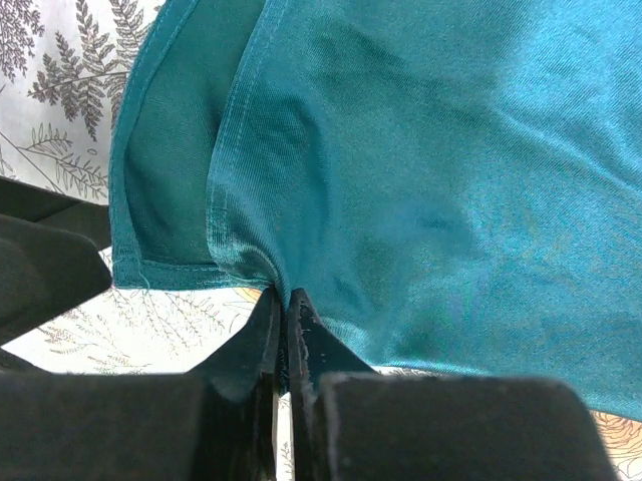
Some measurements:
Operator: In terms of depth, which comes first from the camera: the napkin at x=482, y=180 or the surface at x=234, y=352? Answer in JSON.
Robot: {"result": "surface at x=234, y=352"}
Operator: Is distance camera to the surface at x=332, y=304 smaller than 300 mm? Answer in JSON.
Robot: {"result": true}
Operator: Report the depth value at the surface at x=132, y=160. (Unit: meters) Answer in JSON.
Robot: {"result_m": 0.164}
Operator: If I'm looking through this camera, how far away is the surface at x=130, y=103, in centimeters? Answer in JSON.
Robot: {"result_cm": 16.3}
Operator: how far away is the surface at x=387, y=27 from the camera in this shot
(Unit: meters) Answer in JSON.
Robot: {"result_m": 0.151}
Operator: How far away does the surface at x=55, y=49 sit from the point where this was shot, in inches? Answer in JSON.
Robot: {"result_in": 7.2}
